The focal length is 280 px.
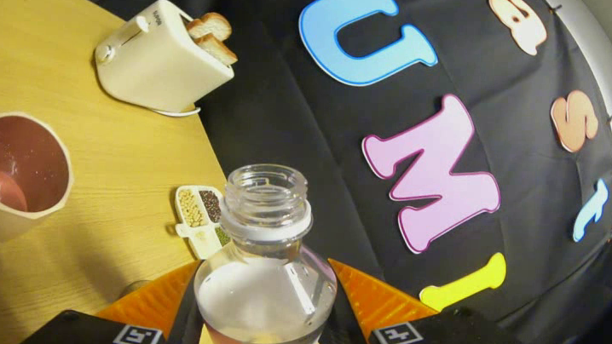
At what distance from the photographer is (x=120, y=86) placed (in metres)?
0.35

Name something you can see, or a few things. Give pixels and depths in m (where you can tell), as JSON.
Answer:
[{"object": "cup", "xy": [20, 172]}, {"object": "cream toaster", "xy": [161, 61], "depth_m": 0.341}, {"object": "bottle", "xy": [265, 283], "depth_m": 0.101}, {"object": "small divided dish", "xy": [199, 217], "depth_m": 0.422}]

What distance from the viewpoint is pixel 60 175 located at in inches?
5.43

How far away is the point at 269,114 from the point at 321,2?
15.46 inches

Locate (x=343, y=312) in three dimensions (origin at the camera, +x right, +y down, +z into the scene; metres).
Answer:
(0.017, 0.065, 0.099)

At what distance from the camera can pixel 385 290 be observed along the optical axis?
0.11 metres

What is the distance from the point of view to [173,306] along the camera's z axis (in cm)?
9.2

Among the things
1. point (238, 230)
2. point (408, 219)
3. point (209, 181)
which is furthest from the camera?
point (408, 219)

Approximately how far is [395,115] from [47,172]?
64.5 centimetres

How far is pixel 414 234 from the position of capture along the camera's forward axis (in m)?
0.64

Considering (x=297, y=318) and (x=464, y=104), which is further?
(x=464, y=104)

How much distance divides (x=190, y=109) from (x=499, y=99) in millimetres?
820

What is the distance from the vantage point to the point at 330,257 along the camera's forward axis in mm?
659

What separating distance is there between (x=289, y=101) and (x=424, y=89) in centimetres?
33.7

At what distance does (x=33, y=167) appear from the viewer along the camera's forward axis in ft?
0.45

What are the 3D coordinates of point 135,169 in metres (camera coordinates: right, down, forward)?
(-0.256, 0.000, 0.365)

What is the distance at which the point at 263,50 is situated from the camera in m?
0.65
